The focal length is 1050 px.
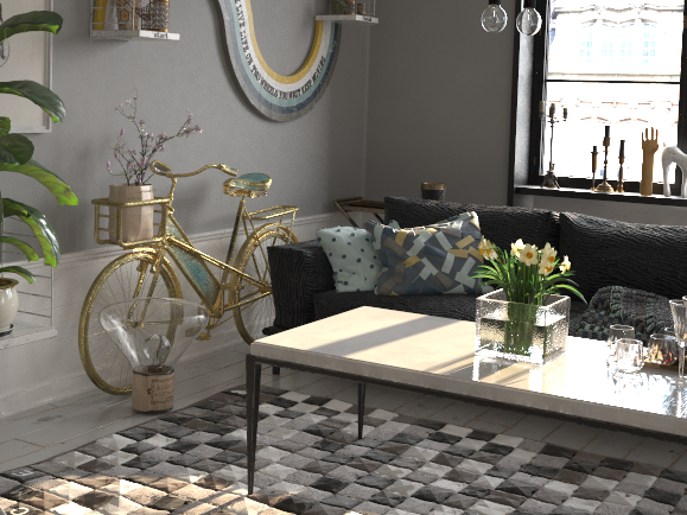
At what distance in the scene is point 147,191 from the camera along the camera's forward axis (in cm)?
424

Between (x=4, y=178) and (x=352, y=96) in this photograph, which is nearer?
(x=4, y=178)

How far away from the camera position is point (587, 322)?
4.11 meters

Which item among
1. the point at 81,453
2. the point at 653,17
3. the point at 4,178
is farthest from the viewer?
the point at 653,17

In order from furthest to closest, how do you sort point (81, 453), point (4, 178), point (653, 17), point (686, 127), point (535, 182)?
point (653, 17)
point (535, 182)
point (686, 127)
point (4, 178)
point (81, 453)

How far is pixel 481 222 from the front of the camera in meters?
4.84

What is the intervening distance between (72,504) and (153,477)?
0.31m

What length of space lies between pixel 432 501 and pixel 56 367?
1769mm

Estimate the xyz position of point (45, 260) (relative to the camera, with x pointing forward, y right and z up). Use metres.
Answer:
(3.74, -1.06, -0.01)

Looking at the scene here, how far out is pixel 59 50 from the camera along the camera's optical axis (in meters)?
4.13

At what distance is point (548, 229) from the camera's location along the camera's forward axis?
4.73 meters

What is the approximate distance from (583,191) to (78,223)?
109 inches

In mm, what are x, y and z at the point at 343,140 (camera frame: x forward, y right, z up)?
(6126, 0, 686)

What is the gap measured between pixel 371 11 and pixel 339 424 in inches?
118

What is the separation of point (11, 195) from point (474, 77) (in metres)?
2.90

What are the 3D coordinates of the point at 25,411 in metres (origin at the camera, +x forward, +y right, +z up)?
(4.16, -1.25, -0.60)

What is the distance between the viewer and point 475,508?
10.8 ft

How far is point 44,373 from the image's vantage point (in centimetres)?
427

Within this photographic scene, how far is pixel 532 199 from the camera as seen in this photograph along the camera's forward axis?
6.12 m

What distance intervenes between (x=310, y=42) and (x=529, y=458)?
282 cm

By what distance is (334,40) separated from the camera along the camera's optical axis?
585 cm

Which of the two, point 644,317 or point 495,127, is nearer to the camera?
point 644,317

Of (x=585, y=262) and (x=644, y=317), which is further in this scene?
(x=585, y=262)
